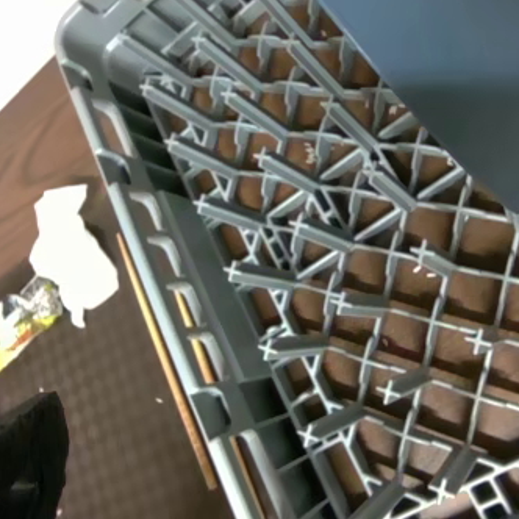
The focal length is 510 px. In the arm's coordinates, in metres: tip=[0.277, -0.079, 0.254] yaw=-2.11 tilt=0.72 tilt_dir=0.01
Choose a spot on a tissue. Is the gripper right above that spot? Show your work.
Tissue: at (71, 260)
Spot straight below the gripper: (482, 365)
Gap right in the picture ≈ -0.367 m
Gap up in the picture ≈ 0.087 m
Picture right, in the arm's axes = (cos(yaw), sin(yaw)) = (cos(-2.11), sin(-2.11)) = (-0.513, -0.858)
Picture up, in the arm's axes = (-sin(yaw), cos(yaw)) = (0.858, -0.513)
Move = gap right · picture right + gap up · picture up = -0.367 · (-0.513, -0.858) + 0.087 · (0.858, -0.513) = (0.263, 0.270) m
Target = tip + move = (0.277, -0.079) + (0.263, 0.270) = (0.540, 0.191) m
Length of the move = √(0.263² + 0.270²) = 0.377 m
Lined up (within 0.02 m)? 0.377 ≥ 0.02, so no
